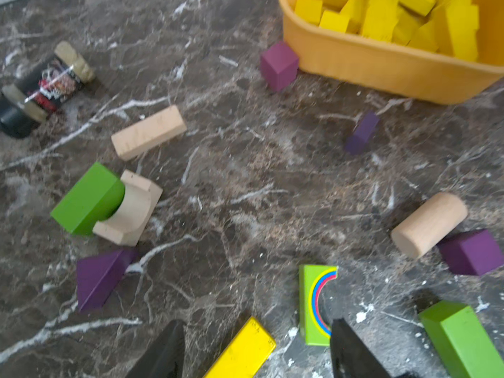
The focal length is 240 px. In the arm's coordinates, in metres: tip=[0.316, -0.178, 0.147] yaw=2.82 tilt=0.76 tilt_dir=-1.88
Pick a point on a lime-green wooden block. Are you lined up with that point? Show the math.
Lime-green wooden block: at (470, 356)
Going straight down, the gripper lands at: (258, 298)
Offset right in the picture ~ 0.163 m
Offset up in the picture ~ -0.036 m
Picture right, in the arm's axes = (cos(yaw), sin(yaw)) = (cos(2.82), sin(2.82)) = (-0.949, 0.316)
Picture up, in the arm's axes = (-sin(yaw), cos(yaw)) = (-0.316, -0.949)
Move = offset right * picture right + offset up * picture up = 0.163 * (-0.949, 0.316) + (-0.036) * (-0.316, -0.949) = (-0.143, 0.086) m
Target = tip + move = (0.316, -0.178) + (-0.143, 0.086) = (0.173, -0.092) m
Distance to move = sqrt((-0.143)**2 + 0.086**2) = 0.167 m
Lined up (within 0.02 m)? 0.167 >= 0.02, so no
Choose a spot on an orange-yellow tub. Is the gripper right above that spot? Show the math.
Orange-yellow tub: at (413, 73)
Going straight down, the gripper lands at: (258, 298)
Offset right in the picture ~ 0.149 m
Offset up in the picture ~ 0.193 m
Picture right, in the arm's axes = (cos(yaw), sin(yaw)) = (cos(2.82), sin(2.82)) = (-0.949, 0.316)
Picture up, in the arm's axes = (-sin(yaw), cos(yaw)) = (-0.316, -0.949)
Move = offset right * picture right + offset up * picture up = 0.149 * (-0.949, 0.316) + 0.193 * (-0.316, -0.949) = (-0.202, -0.136) m
Target = tip + move = (0.316, -0.178) + (-0.202, -0.136) = (0.114, -0.314) m
Distance to move = sqrt((-0.202)**2 + (-0.136)**2) = 0.244 m
Lined up (within 0.02 m)? 0.244 >= 0.02, so no
